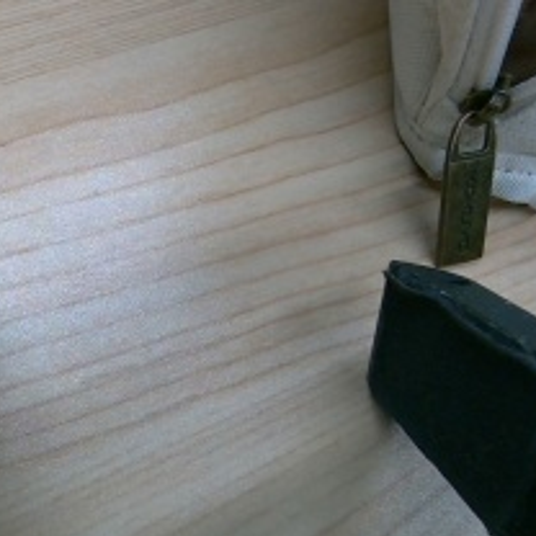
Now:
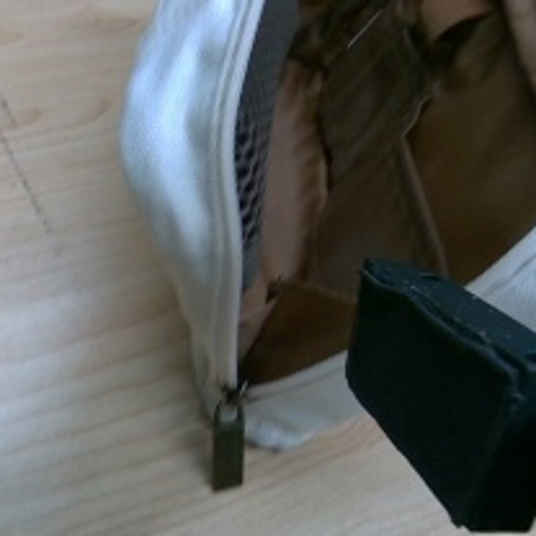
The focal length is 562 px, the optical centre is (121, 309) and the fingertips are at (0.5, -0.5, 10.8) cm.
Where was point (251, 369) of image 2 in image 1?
[519, 57]
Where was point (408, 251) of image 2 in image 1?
out of view
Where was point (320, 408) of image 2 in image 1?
out of view
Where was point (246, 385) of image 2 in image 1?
[508, 84]
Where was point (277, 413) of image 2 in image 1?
out of view
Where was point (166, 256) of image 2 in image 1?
out of view
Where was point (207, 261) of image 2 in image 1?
out of view
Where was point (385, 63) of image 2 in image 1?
out of view
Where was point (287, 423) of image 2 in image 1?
out of view
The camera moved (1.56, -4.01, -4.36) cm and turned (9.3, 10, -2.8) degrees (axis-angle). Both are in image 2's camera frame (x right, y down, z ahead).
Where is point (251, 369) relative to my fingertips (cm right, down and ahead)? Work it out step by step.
In image 1: (519, 57)
Lens distortion: small
Corrected for the turn = (519, 57) rotated by (-9.3, -10, 2.8) degrees = (379, 193)
Parallax in y = 193 - 369 = -176 px
Pixels from centre = 193 - 309 = -116 px
Depth = (focal length × move down - pixels from centre × move ahead) / parallax = (562 × (-4.01) - (-116) × (-4.36)) / (-176) = (-2253.62 - 505.76) / (-176) = -2759.38 / (-176) = 15.7 cm
Right of the camera = (x - centre x) × depth / focal length = (251 - 121) × 15.7 / 562 = 3.6 cm
Down from the camera = (y - centre y) × depth / focal length = (369 - 309) × 15.7 / 562 = 1.7 cm
Offset = (right, down, depth) - fingertips = (3.6, 1.7, 15.7) - (0.5, -0.5, 10.8) = (3.1, 2.2, 4.9) cm
Is that point where the fingertips would close? no
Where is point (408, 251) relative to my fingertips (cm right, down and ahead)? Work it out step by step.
In image 1: out of view, so can't triangulate
Depth by eye ≈ 15.8 cm
Right of the camera = (x - centre x) × depth / focal length = (408 - 121) × 15.8 / 562 = 8.1 cm
Down from the camera = (y - centre y) × depth / focal length = (251 - 309) × 15.8 / 562 = -1.6 cm
Offset = (right, down, depth) - fingertips = (8.1, -1.6, 15.8) - (0.5, -0.5, 10.8) = (7.6, -1.1, 5.0) cm
Is that point where the fingertips would close? no
